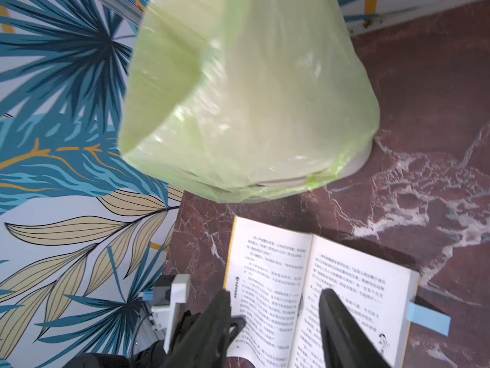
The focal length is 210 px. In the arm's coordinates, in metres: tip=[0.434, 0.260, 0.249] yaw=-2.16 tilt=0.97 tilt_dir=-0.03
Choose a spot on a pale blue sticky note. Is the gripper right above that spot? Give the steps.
Pale blue sticky note: pixel (422, 316)
Going straight down, the gripper lands at: (382, 270)
Gap right in the picture ≈ 0.034 m
Gap up in the picture ≈ -0.045 m
Picture right, in the arm's axes = (cos(yaw), sin(yaw)) = (cos(-2.16), sin(-2.16)) = (-0.556, -0.831)
Picture up, in the arm's axes = (-sin(yaw), cos(yaw)) = (0.831, -0.556)
Move = gap right * picture right + gap up * picture up = 0.034 * (-0.556, -0.831) + (-0.045) * (0.831, -0.556) = (-0.056, -0.003) m
Target = tip + move = (0.434, 0.260) + (-0.056, -0.003) = (0.378, 0.257) m
Distance to move = sqrt((-0.056)^2 + (-0.003)^2) = 0.056 m
Lined up (within 0.02 m)? 0.056 >= 0.02, so no
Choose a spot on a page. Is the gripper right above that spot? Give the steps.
Page: pixel (269, 251)
Going straight down, the gripper lands at: (382, 270)
Gap right in the picture ≈ -0.141 m
Gap up in the picture ≈ 0.021 m
Picture right, in the arm's axes = (cos(yaw), sin(yaw)) = (cos(-2.16), sin(-2.16)) = (-0.556, -0.831)
Picture up, in the arm's axes = (-sin(yaw), cos(yaw)) = (0.831, -0.556)
Move = gap right * picture right + gap up * picture up = -0.141 * (-0.556, -0.831) + 0.021 * (0.831, -0.556) = (0.096, 0.105) m
Target = tip + move = (0.434, 0.260) + (0.096, 0.105) = (0.530, 0.365) m
Distance to move = sqrt(0.096^2 + 0.105^2) = 0.142 m
Lined up (within 0.02 m)? 0.142 >= 0.02, so no
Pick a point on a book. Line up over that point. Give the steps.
Book: pixel (283, 265)
Going straight down, the gripper lands at: (382, 270)
Gap right in the picture ≈ -0.122 m
Gap up in the picture ≈ 0.003 m
Picture right, in the arm's axes = (cos(yaw), sin(yaw)) = (cos(-2.16), sin(-2.16)) = (-0.556, -0.831)
Picture up, in the arm's axes = (-sin(yaw), cos(yaw)) = (0.831, -0.556)
Move = gap right * picture right + gap up * picture up = -0.122 * (-0.556, -0.831) + 0.003 * (0.831, -0.556) = (0.070, 0.100) m
Target = tip + move = (0.434, 0.260) + (0.070, 0.100) = (0.504, 0.360) m
Distance to move = sqrt(0.070^2 + 0.100^2) = 0.122 m
Lined up to begin with (within 0.02 m)? 0.122 >= 0.02, so no
